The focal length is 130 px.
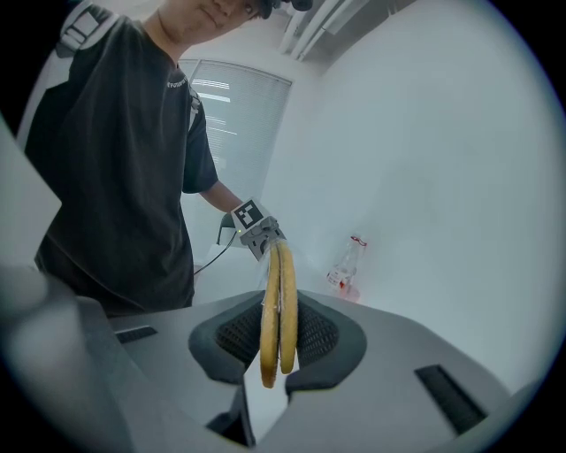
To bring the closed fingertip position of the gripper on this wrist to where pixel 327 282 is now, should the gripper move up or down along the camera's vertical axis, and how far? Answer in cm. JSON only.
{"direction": "down", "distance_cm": 20.1}

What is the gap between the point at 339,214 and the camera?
63.8 cm

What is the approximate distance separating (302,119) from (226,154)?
86.1 cm

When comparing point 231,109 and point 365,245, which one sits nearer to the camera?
point 365,245

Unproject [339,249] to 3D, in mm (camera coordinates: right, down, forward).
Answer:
(274, 115, 602)

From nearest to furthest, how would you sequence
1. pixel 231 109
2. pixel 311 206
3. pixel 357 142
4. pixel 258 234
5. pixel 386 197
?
pixel 258 234, pixel 386 197, pixel 357 142, pixel 311 206, pixel 231 109

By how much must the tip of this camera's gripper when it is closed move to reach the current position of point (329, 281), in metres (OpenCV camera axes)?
(0.213, 0.193, 0.428)

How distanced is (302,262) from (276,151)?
1.167 m

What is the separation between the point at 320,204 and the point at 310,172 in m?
0.284

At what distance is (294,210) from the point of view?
3.411 ft

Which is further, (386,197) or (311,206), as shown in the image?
(311,206)

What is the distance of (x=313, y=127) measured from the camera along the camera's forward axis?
36.65 inches

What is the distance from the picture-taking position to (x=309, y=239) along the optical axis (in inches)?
32.82

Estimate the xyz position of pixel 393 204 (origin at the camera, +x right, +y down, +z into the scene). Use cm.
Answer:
(39.2, -7.1, 38.8)

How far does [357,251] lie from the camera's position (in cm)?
49.4

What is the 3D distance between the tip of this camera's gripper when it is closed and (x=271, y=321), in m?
0.034

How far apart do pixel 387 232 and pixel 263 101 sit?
1672 millimetres

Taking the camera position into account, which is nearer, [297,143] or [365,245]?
[365,245]

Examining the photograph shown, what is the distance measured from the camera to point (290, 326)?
0.071 m

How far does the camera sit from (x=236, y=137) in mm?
1246

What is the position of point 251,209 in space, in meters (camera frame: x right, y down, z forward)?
(-0.071, -0.037, 0.309)

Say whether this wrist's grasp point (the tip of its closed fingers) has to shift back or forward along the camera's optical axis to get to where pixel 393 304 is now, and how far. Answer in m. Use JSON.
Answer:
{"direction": "forward", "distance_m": 0.213}

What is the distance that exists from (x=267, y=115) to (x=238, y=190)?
0.904 m

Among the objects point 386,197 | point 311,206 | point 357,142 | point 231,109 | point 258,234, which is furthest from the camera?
point 231,109

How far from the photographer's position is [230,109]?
1120 mm

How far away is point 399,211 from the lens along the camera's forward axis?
1.198 ft

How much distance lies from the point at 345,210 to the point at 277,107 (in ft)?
4.611
